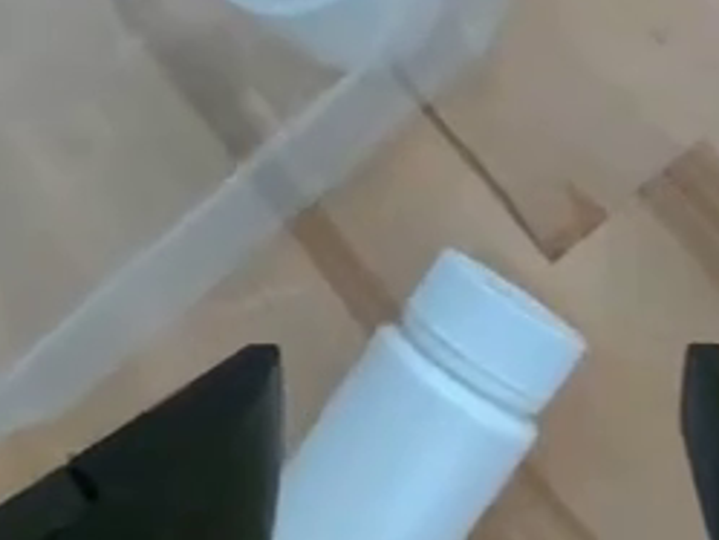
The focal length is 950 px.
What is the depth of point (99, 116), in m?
0.25
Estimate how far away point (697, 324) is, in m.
0.21
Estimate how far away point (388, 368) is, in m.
0.19
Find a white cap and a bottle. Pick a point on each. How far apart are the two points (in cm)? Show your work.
White cap: at (483, 327), depth ≈ 18.1 cm
Bottle: at (405, 460), depth ≈ 18.2 cm
Offset in the image plane ≈ 3.0 cm
Depth offset = 18.2 − 18.1 = 0.1 cm
Total distance = √(offset in the image plane² + depth offset²) = √(3.0² + 0.1²) = 3.0 cm
